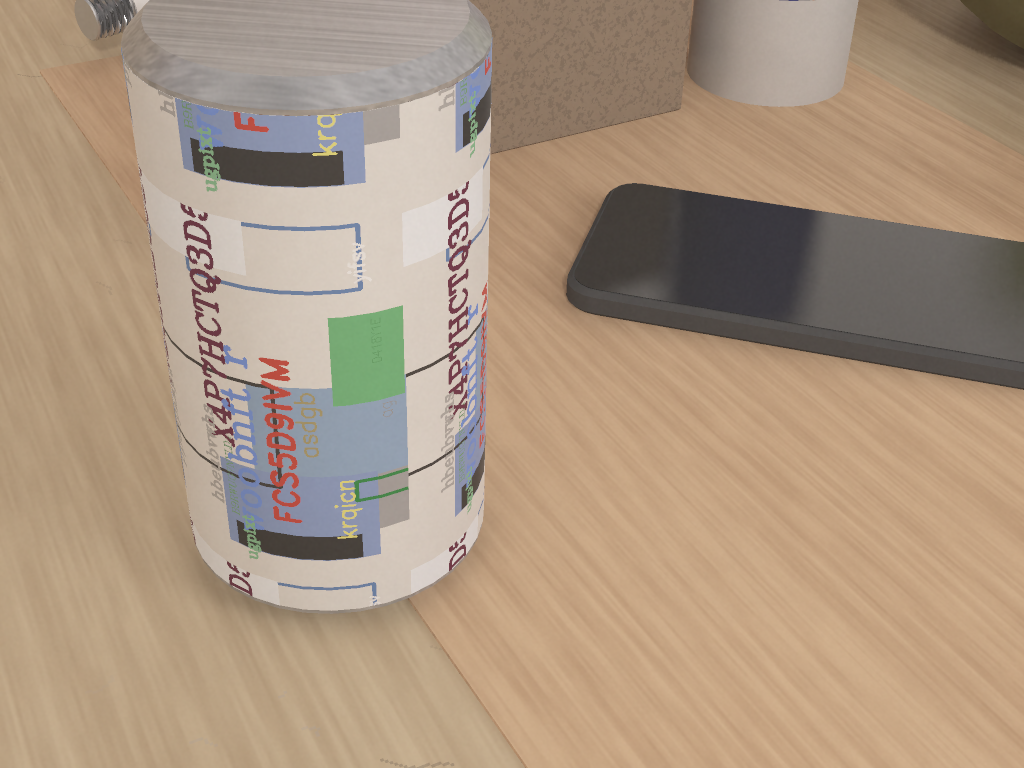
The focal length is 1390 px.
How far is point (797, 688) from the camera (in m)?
0.28
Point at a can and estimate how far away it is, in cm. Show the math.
Pixel: (321, 283)
Edges: (159, 307), (487, 307)
Span in the image = 487 - 159 = 328 px
Actual span: about 6.3 cm
Distance from the camera = focal length * actual span / span in the image = 1390 * 6.3 / 328 = 26.7 cm
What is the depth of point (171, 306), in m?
0.26
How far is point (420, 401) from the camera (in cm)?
26.7
